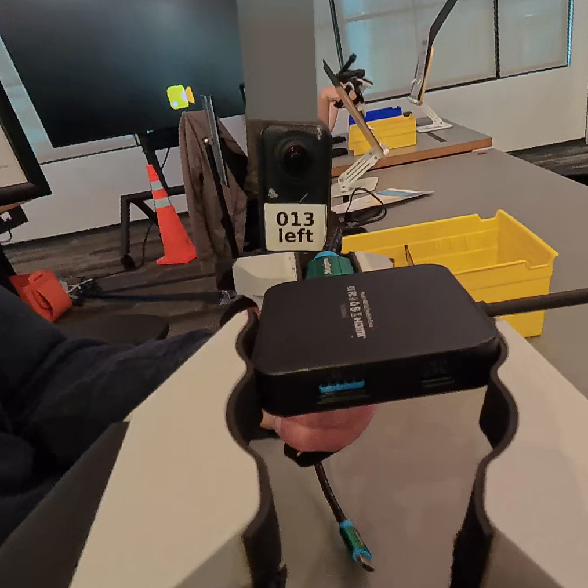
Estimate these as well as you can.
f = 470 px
Is the surface at <450, 377> further away from the camera than the surface at <418, 20>?
No
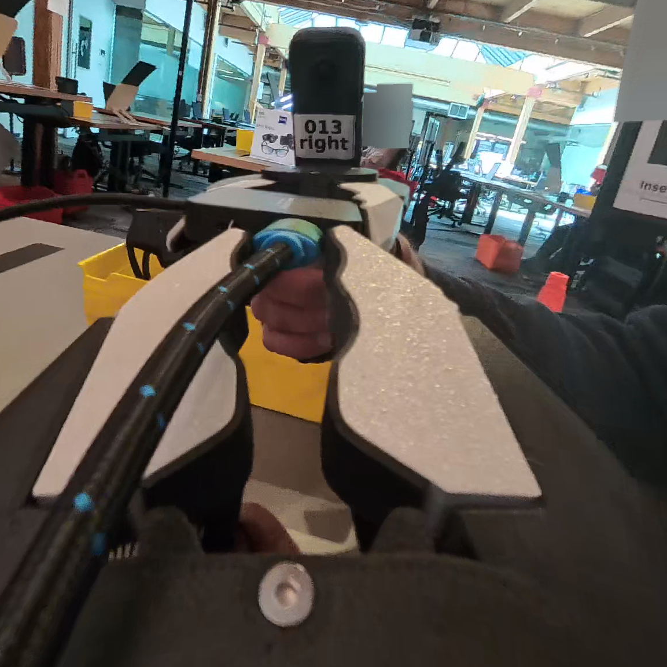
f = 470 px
Is the surface at <348, 331> further away from the camera than the surface at <548, 371>?
No
